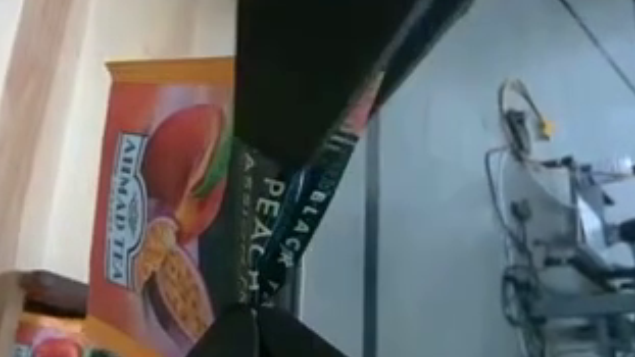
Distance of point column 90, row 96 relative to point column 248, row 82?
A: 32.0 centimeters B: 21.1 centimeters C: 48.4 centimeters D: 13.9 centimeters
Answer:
A
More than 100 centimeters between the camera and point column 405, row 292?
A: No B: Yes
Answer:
B
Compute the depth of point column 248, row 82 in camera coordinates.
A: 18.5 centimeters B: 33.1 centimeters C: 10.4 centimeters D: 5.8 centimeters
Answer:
C
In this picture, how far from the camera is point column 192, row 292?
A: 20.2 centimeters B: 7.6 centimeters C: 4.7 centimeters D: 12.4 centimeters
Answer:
D
